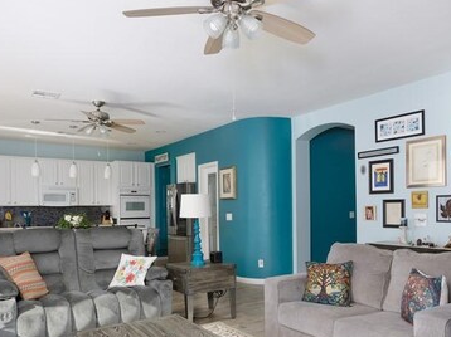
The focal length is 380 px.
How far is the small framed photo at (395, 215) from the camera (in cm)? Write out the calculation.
Endpoints: (393, 199), (393, 228)
Physical span: about 35.6 cm
Span in pixels = 228 - 199 = 29 px
Depth = focal length * physical span / span in pixels = 380 * 35.6 / 29 = 466.5 cm
